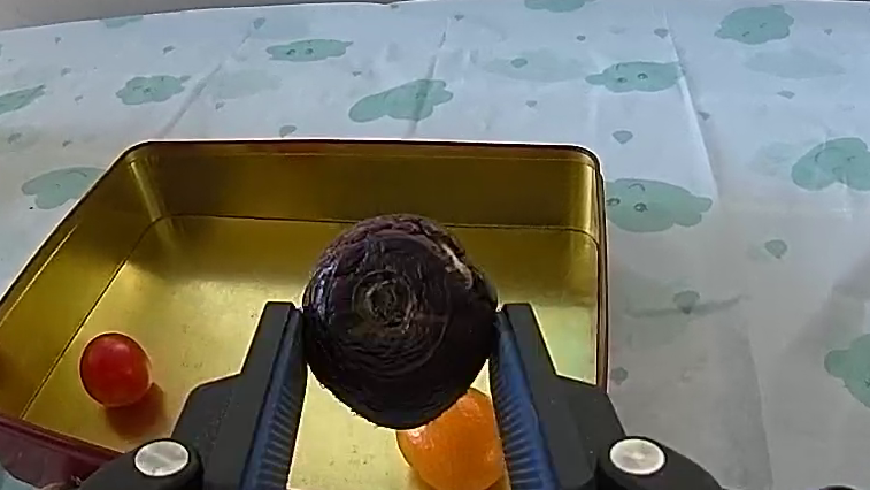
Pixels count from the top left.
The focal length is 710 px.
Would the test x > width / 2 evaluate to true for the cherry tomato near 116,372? no
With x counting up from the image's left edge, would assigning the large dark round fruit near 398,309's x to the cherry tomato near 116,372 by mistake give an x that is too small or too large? too large
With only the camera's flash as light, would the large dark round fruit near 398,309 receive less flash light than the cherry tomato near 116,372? no
